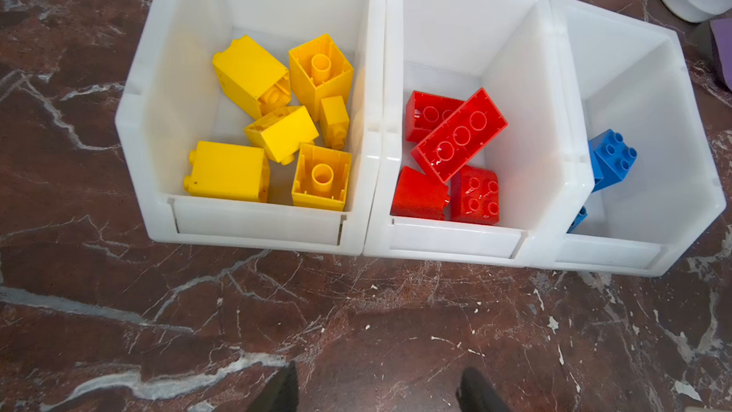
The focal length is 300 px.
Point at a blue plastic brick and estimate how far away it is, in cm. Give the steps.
Position in the image: (616, 157)
Endpoints: (612, 130), (615, 183)
Size in pixels = sqrt((615 - 612)**2 + (183 - 130)**2) = 53 px
Real size ~ 4.1 cm
Distance = focal length * real size / size in pixels = 300 * 4.1 / 53 = 23.2 cm
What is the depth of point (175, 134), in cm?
16.2
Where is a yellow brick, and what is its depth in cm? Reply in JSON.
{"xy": [231, 173], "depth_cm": 17.8}
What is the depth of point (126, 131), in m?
0.133
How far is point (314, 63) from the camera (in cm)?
20.3
